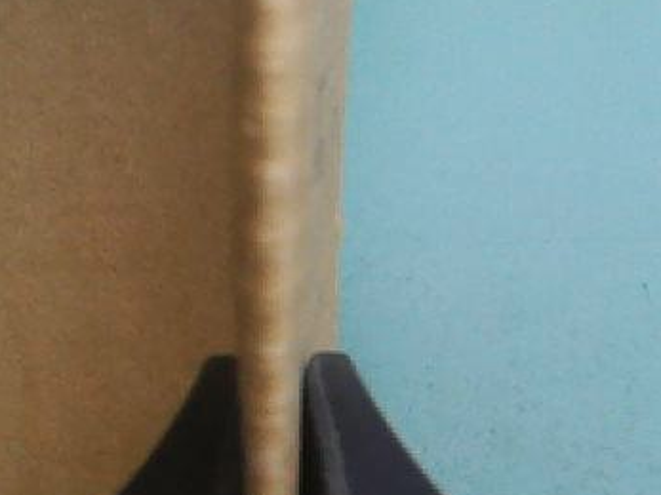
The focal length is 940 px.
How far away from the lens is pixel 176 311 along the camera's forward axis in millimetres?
187

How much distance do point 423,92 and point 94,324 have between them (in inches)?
10.18

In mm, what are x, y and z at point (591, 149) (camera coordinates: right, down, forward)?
(110, -42, 406)

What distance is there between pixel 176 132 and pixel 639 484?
0.257 metres

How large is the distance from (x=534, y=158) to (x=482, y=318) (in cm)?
7.4

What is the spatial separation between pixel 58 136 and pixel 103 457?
6.8 cm

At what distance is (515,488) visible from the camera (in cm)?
36.3

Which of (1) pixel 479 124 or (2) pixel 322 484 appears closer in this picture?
(2) pixel 322 484

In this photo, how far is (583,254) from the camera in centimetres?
39.1

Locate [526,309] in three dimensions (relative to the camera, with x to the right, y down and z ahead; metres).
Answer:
(0.078, 0.024, 0.384)

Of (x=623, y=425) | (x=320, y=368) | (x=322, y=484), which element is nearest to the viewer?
(x=322, y=484)

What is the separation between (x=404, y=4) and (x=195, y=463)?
0.368 m

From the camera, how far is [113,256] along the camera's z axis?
0.185 metres

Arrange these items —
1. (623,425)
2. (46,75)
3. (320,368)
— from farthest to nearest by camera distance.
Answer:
(623,425)
(46,75)
(320,368)

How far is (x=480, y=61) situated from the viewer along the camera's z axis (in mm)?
421

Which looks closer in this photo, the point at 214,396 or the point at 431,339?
the point at 214,396

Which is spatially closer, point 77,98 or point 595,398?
point 77,98

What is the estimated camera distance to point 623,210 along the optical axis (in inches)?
15.61

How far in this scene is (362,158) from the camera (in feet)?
1.336

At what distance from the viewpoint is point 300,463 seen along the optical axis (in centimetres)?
10.1

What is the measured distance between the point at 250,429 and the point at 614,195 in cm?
32.8

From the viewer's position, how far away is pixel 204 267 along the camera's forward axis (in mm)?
183

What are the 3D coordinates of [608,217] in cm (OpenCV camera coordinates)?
(11.3, -1.3, 39.6)
